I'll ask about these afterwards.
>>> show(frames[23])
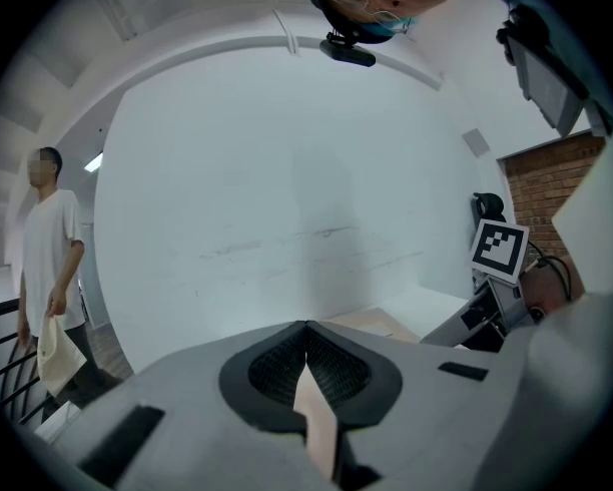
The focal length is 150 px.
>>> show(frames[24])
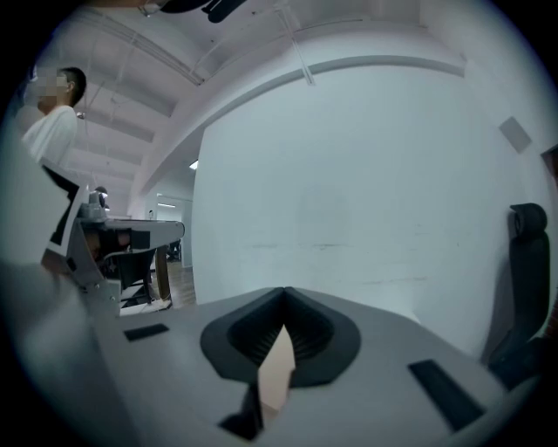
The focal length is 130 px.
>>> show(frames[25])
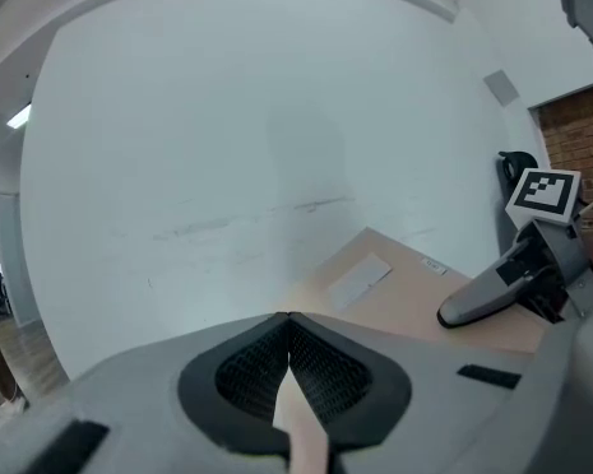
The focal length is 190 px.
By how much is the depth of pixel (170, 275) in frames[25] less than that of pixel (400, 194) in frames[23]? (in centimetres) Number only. 11.3
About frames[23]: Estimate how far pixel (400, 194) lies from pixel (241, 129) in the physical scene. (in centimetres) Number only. 63.6
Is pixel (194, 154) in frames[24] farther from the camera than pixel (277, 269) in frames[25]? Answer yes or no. Yes
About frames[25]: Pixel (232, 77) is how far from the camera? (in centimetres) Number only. 41.0
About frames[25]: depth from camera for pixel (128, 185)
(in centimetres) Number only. 37.7
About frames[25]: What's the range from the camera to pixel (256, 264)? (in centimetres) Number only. 46.5
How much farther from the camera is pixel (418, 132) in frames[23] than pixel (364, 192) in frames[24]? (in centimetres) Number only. 11.7
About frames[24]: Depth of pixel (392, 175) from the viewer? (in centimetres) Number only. 41.3
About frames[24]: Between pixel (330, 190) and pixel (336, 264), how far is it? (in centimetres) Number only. 29.7
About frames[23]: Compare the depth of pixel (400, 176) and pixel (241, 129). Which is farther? pixel (400, 176)
